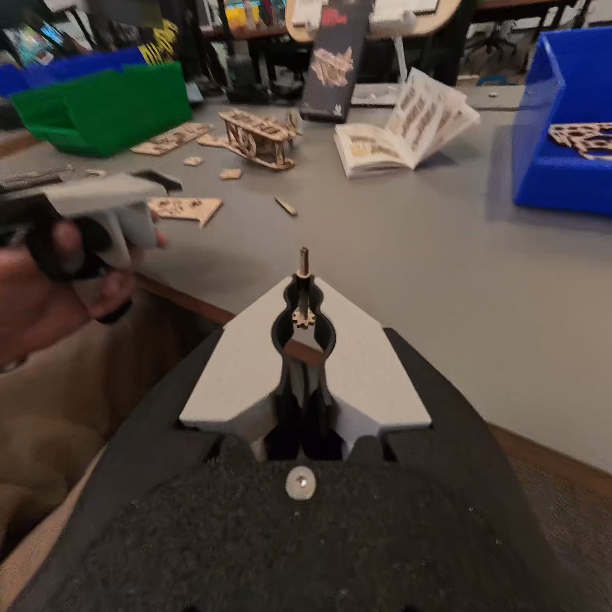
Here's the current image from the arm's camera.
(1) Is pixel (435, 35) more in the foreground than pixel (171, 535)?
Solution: no
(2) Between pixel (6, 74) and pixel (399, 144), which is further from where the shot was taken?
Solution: pixel (6, 74)
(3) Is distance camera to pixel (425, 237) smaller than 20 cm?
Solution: no
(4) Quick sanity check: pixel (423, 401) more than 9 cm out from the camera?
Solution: no
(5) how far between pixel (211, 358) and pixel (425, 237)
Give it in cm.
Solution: 25.1 cm
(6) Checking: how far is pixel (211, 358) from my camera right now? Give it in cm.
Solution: 8.3 cm
